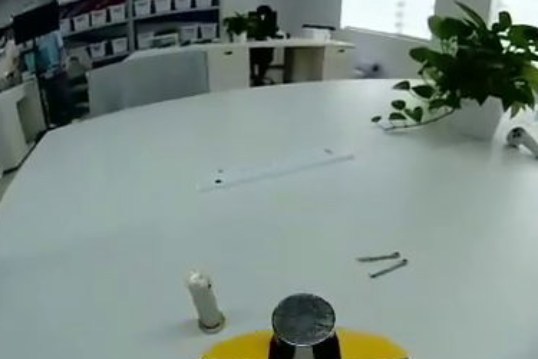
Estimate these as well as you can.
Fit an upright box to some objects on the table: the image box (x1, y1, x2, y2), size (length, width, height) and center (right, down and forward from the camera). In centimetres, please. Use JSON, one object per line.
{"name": "white cylindrical bottle", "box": [187, 271, 225, 333], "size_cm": [2.3, 1.5, 6.5], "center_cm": [-5.7, 10.9, 24.7]}

